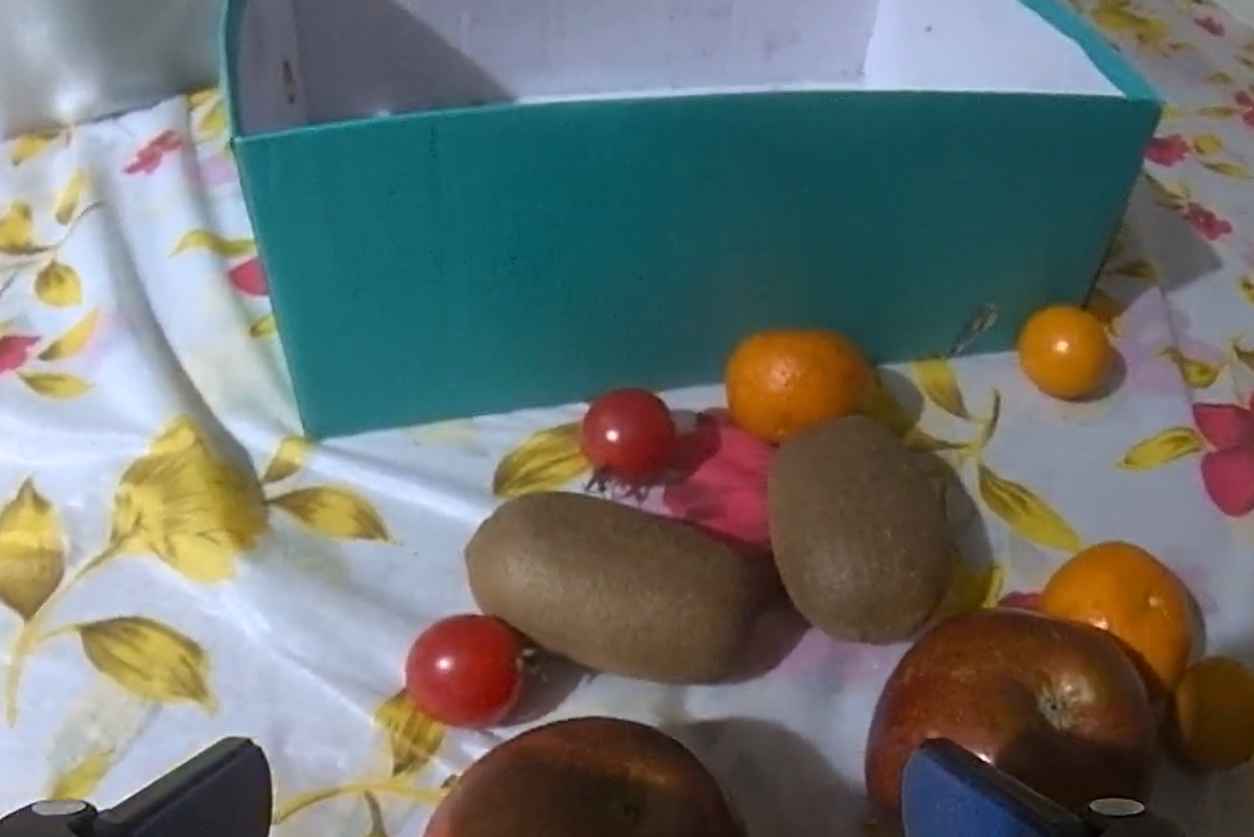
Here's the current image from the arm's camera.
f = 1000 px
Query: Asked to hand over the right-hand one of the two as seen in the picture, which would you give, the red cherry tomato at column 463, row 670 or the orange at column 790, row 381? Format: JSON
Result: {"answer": "the orange"}
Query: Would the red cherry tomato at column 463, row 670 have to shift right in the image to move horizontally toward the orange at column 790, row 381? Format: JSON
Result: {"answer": "yes"}
